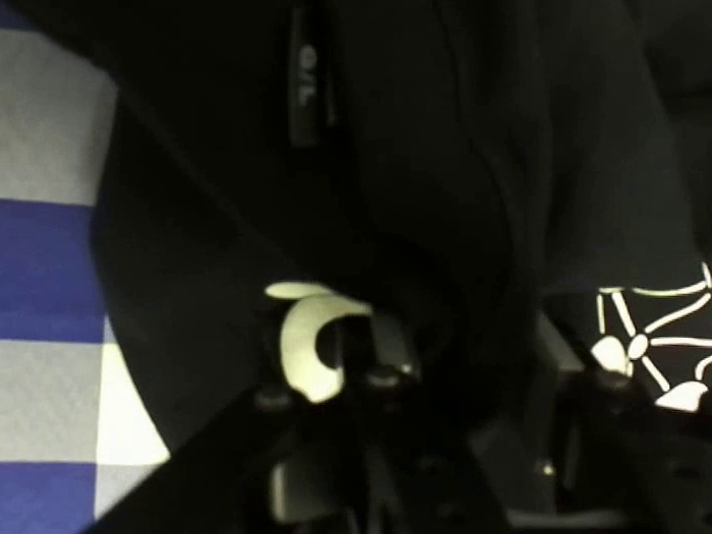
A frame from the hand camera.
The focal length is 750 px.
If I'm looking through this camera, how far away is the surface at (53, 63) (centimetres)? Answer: About 17.2 centimetres
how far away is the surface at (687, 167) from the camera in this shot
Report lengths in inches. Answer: About 8.2 inches
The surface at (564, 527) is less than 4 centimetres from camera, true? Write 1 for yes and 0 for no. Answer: 0
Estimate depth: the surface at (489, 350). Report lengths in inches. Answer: About 5.7 inches
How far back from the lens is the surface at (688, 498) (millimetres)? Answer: About 95 millimetres
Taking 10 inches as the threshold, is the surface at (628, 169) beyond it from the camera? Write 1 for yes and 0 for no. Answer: 0
